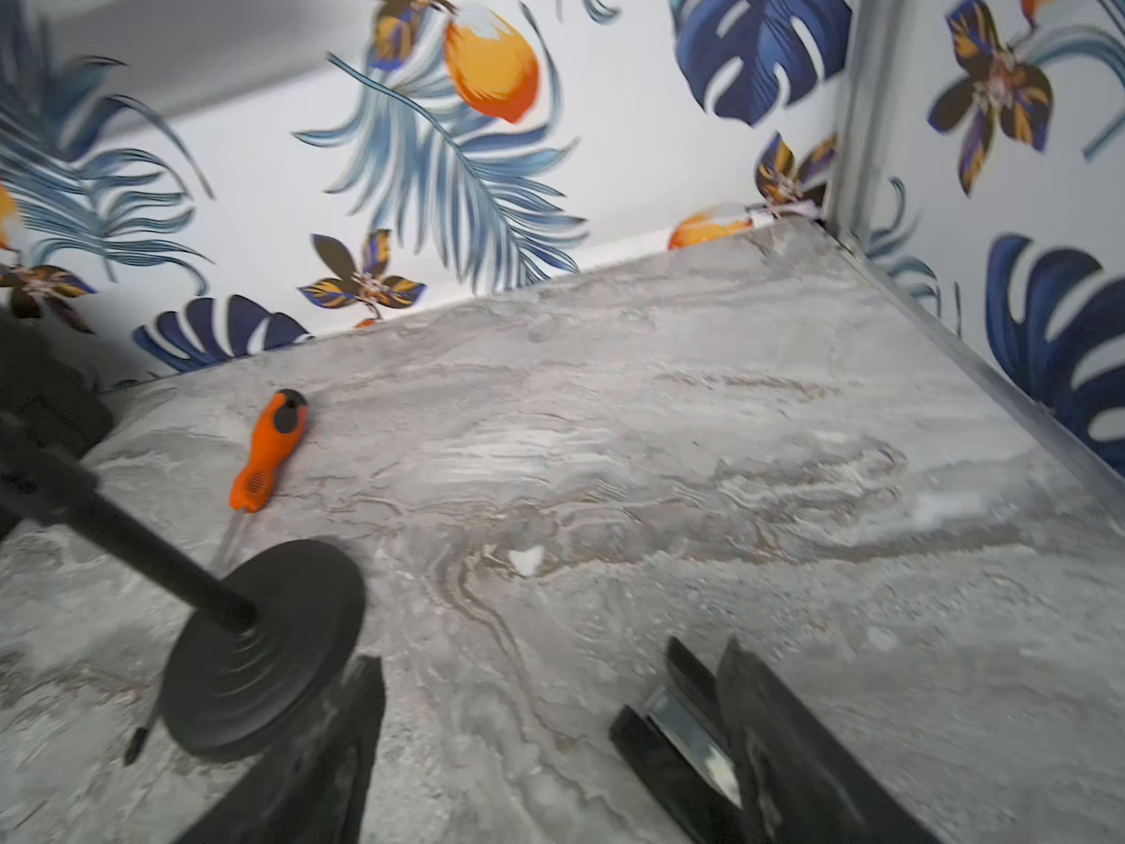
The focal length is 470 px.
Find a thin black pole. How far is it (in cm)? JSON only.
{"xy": [97, 520], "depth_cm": 20.0}
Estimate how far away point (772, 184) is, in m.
0.490
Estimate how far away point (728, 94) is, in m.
0.439
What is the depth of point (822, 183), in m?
0.489
